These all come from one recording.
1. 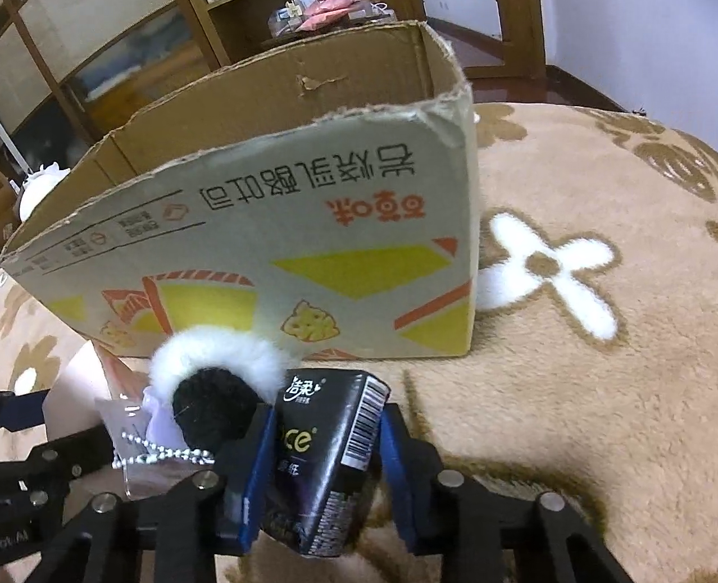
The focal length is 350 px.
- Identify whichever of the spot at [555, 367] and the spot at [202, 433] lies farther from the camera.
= spot at [555, 367]
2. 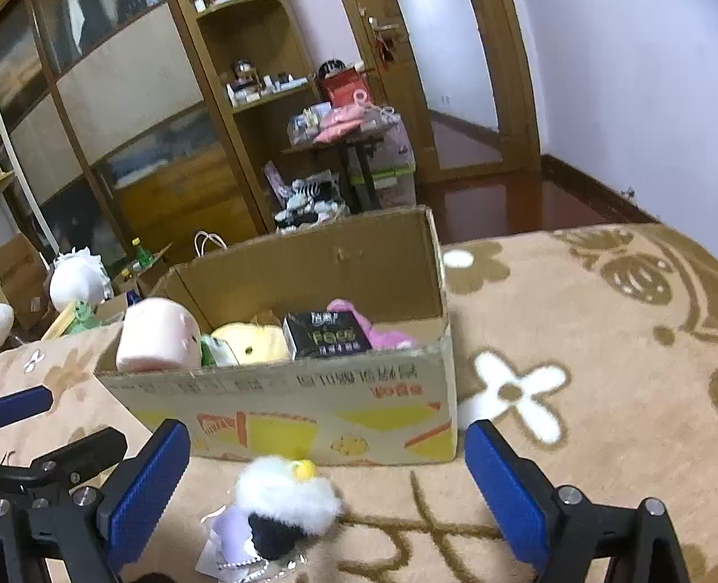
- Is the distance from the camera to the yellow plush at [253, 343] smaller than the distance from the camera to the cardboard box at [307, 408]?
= No.
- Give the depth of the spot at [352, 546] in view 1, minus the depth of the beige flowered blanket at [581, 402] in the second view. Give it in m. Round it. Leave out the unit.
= -0.09
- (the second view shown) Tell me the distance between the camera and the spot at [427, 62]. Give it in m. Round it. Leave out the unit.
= 1.52
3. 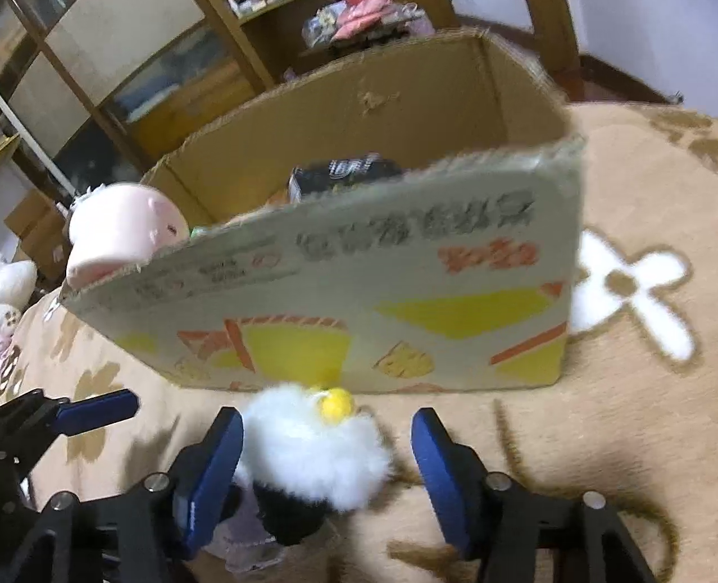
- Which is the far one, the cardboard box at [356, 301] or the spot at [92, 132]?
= spot at [92, 132]
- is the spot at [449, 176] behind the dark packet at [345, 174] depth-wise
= No.
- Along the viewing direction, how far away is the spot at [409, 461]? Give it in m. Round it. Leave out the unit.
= 0.13
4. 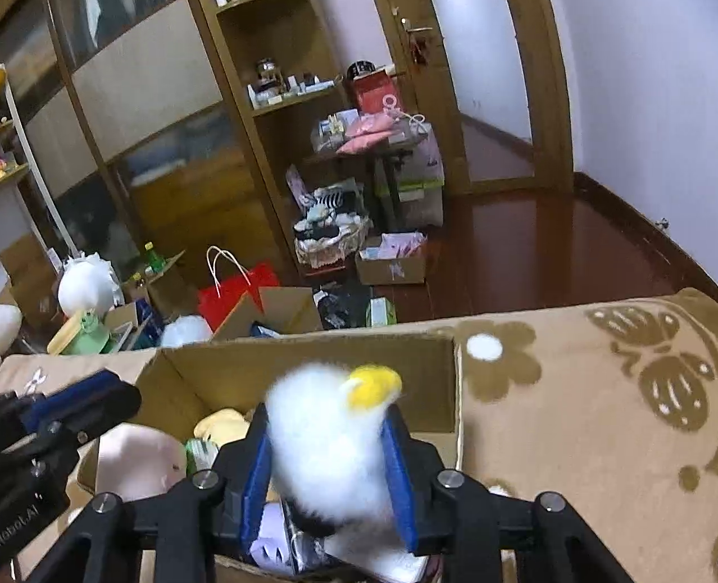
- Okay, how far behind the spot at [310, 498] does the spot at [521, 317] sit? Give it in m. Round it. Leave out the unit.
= 0.25
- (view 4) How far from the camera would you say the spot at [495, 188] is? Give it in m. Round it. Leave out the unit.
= 1.77
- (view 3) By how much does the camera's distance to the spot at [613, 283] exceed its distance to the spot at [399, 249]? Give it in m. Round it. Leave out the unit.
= 0.06
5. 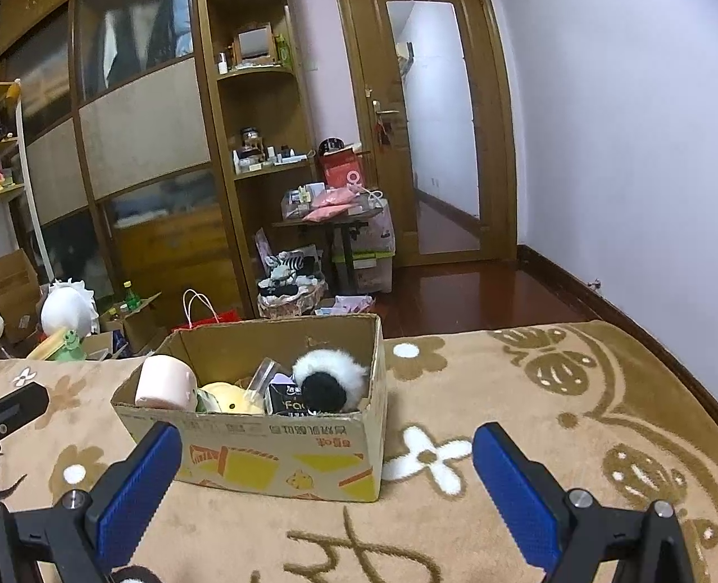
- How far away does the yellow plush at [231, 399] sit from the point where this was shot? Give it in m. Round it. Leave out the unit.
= 0.33
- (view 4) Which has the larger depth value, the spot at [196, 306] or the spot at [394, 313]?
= spot at [196, 306]
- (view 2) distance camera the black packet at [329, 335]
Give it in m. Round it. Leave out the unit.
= 0.21
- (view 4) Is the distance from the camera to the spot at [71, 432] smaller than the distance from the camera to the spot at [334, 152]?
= Yes.
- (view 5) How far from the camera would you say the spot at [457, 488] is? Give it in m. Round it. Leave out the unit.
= 0.25
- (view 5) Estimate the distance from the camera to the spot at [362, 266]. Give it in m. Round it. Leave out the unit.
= 1.60
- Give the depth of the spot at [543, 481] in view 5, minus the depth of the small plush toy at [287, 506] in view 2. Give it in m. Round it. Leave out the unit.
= -0.09
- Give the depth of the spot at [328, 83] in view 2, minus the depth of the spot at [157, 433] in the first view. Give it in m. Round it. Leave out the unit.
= 1.31
